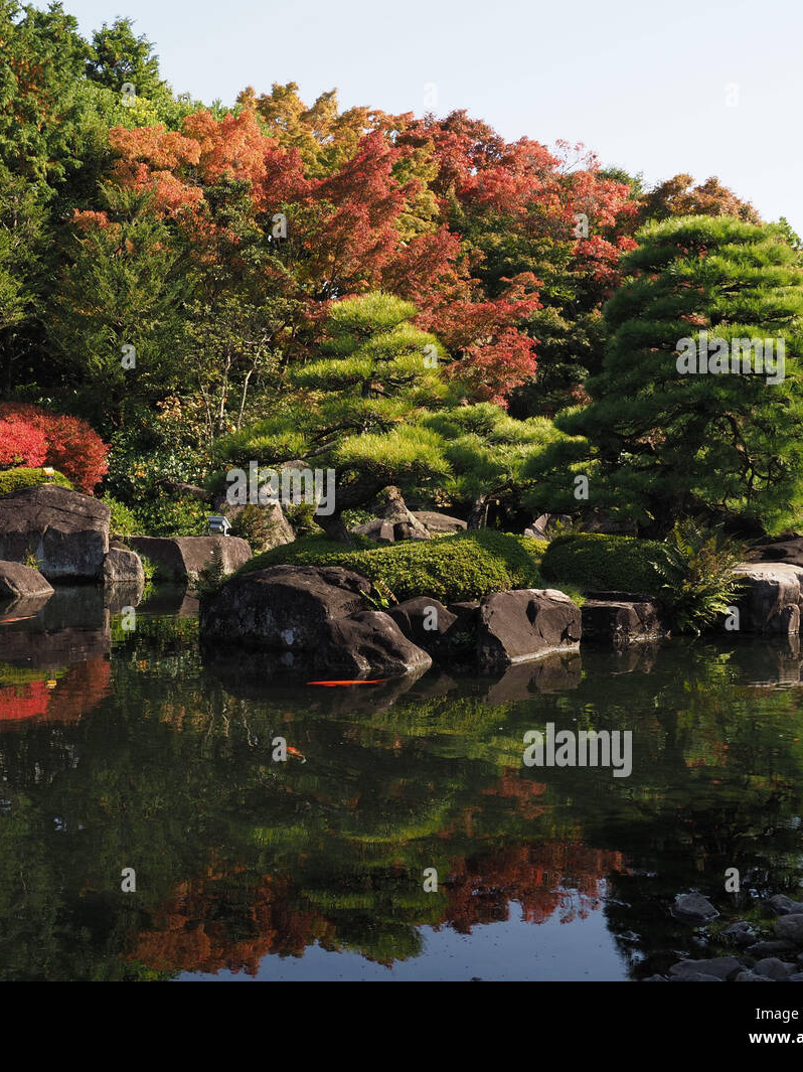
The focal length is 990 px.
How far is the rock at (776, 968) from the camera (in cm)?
433.2
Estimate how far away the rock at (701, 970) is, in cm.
438.3
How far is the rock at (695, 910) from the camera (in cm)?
503.9
